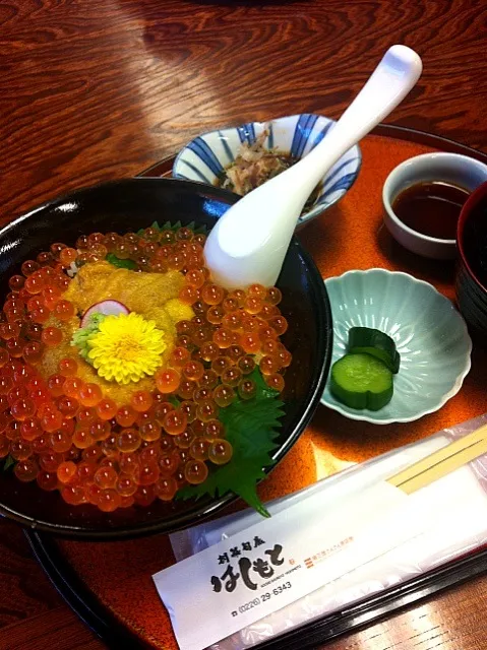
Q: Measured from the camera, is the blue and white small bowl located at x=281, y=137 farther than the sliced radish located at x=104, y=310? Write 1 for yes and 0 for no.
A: 1
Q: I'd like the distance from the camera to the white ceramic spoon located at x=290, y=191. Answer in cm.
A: 44.6 cm
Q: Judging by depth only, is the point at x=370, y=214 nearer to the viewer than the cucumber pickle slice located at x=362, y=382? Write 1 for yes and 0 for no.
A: 0
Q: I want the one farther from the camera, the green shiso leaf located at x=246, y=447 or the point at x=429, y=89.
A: the point at x=429, y=89
